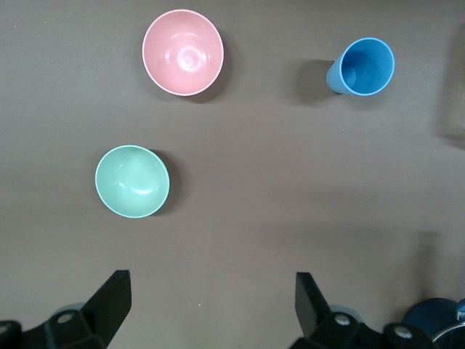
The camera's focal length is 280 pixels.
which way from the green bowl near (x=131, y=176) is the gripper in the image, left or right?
Right

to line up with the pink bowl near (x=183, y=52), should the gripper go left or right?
Left

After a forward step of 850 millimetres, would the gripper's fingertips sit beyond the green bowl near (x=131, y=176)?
Yep

